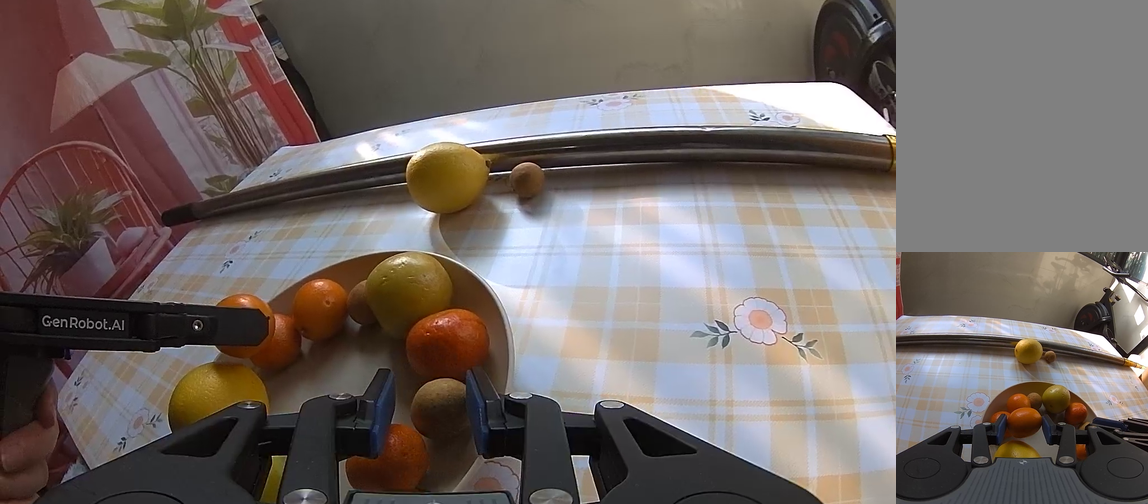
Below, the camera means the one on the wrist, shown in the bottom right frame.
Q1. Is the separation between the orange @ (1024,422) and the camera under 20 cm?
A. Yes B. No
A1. A

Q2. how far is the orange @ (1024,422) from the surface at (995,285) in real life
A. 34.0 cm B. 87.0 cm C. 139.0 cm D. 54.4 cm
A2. C

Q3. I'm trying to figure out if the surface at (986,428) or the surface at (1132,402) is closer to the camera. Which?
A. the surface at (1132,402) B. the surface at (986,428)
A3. B

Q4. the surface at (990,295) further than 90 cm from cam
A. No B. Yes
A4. B

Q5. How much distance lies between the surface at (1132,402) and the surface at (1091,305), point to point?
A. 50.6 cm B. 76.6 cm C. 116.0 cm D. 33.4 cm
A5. C

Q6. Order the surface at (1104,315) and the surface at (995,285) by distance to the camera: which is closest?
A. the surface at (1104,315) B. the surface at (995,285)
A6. A

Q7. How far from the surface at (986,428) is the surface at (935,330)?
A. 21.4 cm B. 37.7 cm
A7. B

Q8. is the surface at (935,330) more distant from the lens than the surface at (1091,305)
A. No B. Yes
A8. A

